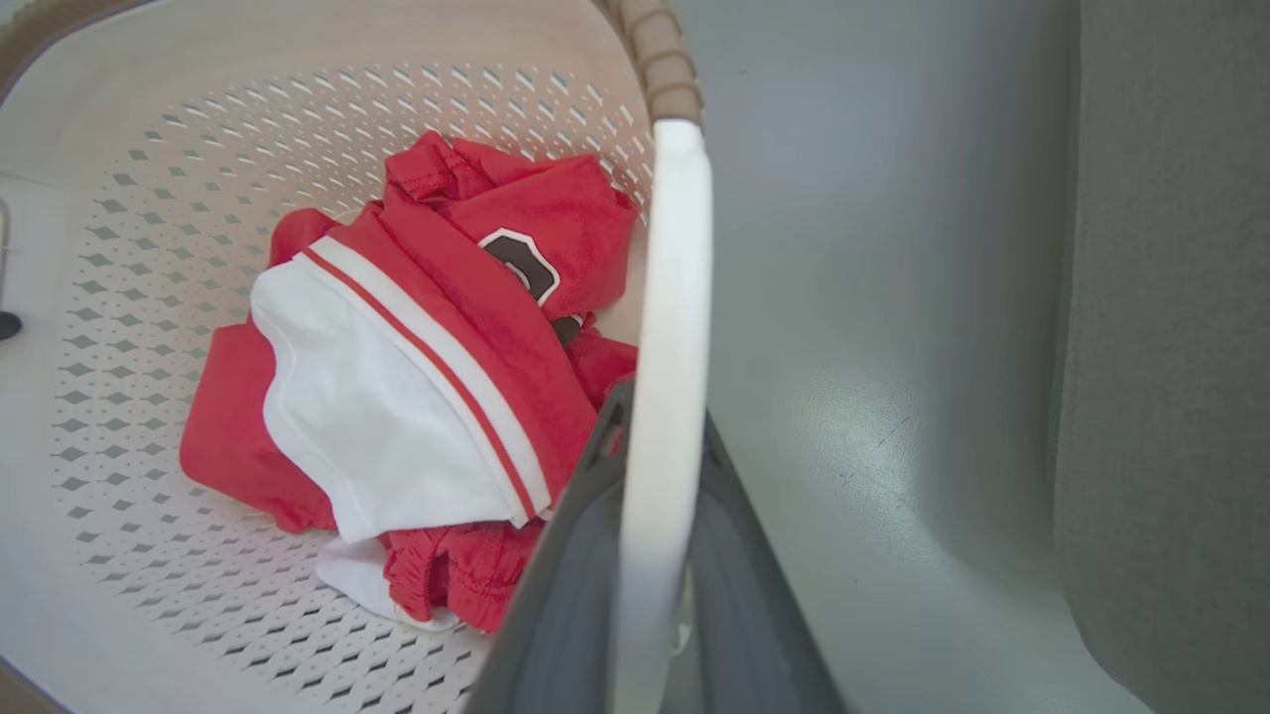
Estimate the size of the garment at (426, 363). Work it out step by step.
Real size ≈ 15.0 cm
Edge pixels: (402, 528), (460, 140)
Size in the image = √((460 − 402)² + (528 − 140)²) = 392 px
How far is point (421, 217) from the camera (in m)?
0.19
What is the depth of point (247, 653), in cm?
15.7
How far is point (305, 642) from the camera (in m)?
0.16
